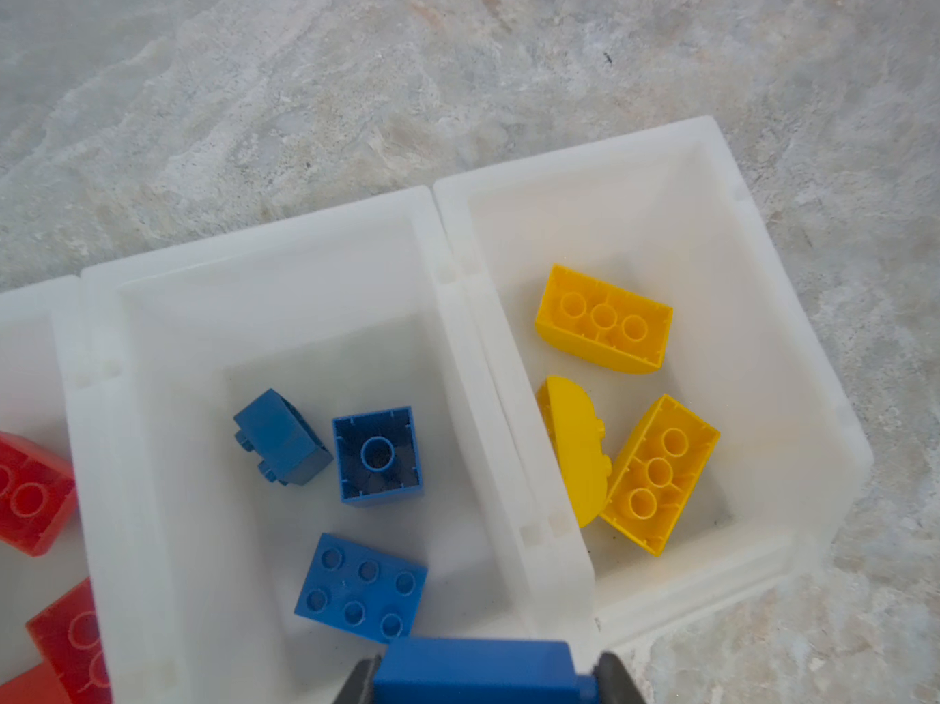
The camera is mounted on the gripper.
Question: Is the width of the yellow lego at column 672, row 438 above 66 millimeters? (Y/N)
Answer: N

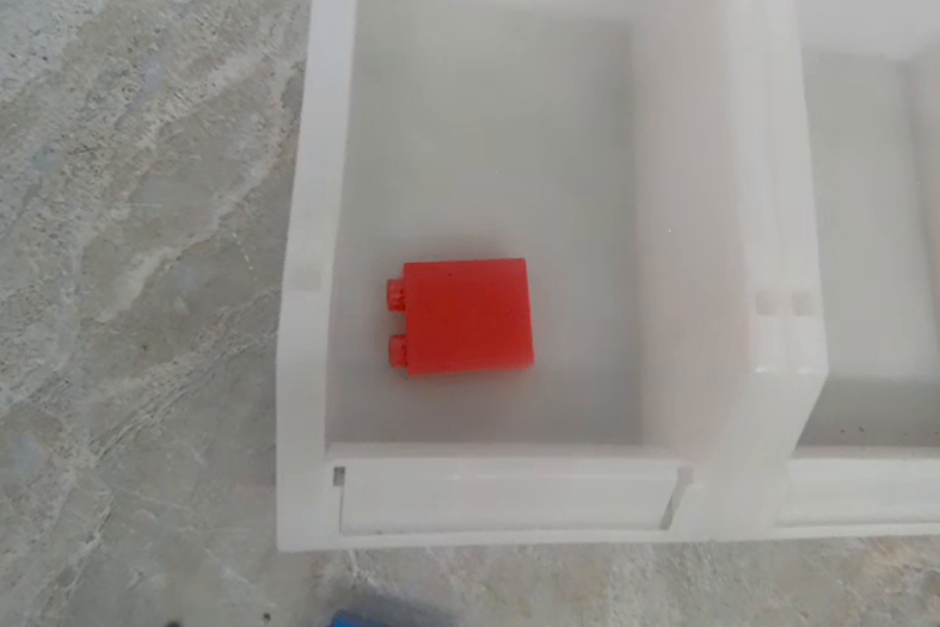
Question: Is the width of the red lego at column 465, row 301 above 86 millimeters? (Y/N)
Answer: N

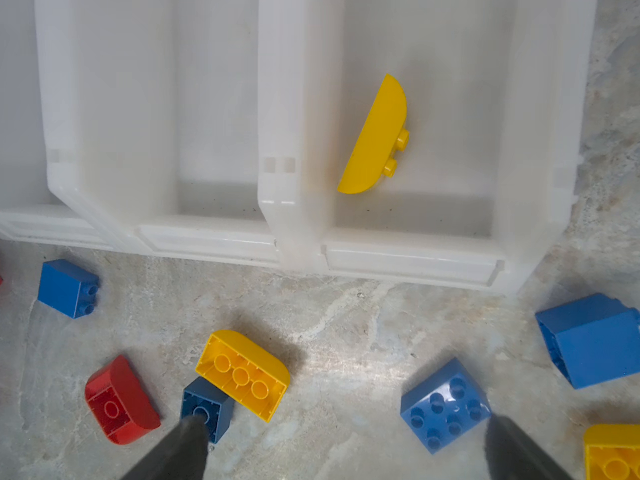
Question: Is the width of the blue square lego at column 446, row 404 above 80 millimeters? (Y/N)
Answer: N

